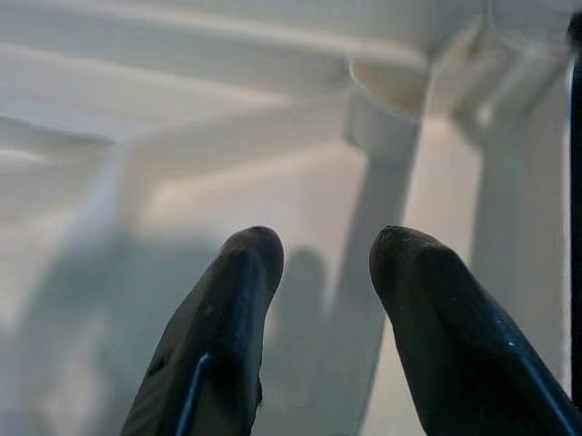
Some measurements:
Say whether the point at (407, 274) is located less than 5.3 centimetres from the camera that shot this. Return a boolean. False
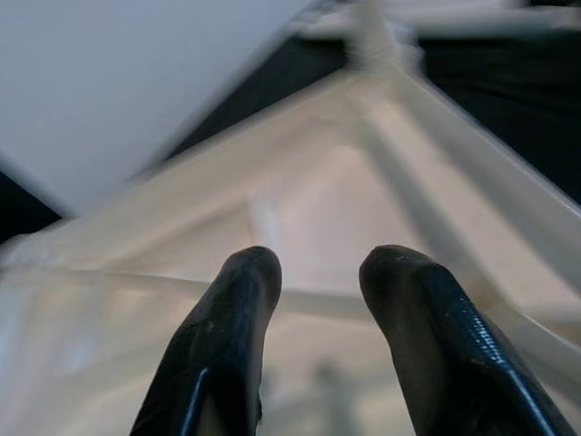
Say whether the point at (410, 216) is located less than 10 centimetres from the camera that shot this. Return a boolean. False
